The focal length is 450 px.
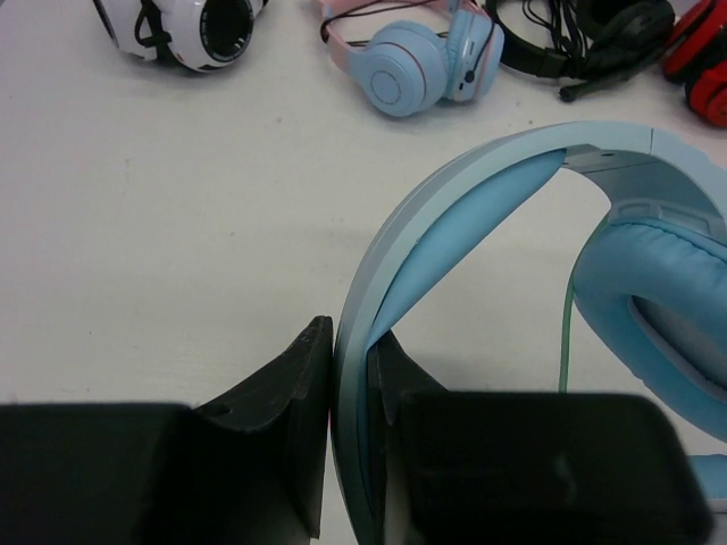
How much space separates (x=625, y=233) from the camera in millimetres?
163

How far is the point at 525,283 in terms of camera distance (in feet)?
1.264

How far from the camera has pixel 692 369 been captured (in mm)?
175

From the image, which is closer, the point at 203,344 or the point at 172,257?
the point at 203,344

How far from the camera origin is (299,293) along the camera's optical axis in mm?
362

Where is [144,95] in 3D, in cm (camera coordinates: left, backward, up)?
(21.6, -42.8, 17.7)

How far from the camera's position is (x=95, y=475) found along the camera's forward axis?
30mm

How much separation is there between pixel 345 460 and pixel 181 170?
1.163 ft

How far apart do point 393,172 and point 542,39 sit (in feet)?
0.821

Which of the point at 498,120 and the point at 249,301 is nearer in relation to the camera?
the point at 249,301

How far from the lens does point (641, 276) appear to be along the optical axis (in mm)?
160

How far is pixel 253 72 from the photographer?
1.485 feet

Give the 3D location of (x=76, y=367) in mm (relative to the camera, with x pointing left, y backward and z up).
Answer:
(213, -323, -66)

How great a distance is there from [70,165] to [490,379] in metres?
0.405

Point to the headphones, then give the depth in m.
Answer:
[670,308], 0.158 m

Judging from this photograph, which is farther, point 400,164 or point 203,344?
point 400,164

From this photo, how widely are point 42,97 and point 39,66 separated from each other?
0.131ft

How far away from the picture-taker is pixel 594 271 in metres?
0.180
